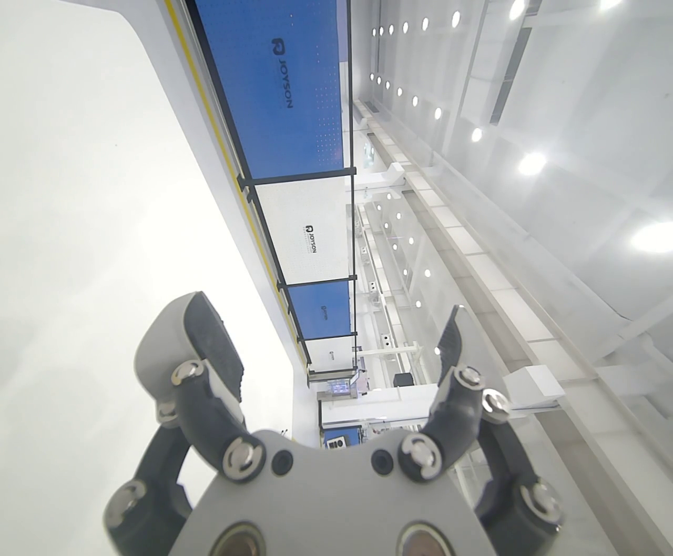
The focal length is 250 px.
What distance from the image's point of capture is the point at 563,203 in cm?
232.4

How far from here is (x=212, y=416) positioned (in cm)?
7.1

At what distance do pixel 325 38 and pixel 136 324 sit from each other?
5.662ft

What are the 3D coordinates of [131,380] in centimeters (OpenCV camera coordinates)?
(-19.8, 9.3, 24.4)

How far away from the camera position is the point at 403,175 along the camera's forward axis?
4886mm

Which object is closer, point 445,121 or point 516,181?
point 516,181

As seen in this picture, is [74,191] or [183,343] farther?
[74,191]

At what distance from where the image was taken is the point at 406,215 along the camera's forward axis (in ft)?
17.69

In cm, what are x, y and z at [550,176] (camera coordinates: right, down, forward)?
(231.9, -116.4, 242.3)

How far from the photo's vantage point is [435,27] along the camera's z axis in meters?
3.89

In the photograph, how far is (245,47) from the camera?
4.321 feet

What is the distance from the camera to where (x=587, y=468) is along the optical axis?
2118mm

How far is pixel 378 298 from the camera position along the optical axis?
540.2 cm

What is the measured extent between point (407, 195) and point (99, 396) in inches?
233.00

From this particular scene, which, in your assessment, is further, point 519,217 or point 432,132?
point 432,132

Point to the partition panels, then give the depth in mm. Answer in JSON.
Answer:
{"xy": [295, 131], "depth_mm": 1546}

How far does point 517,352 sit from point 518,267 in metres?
1.02

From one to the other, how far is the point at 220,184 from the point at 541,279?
334.0 cm
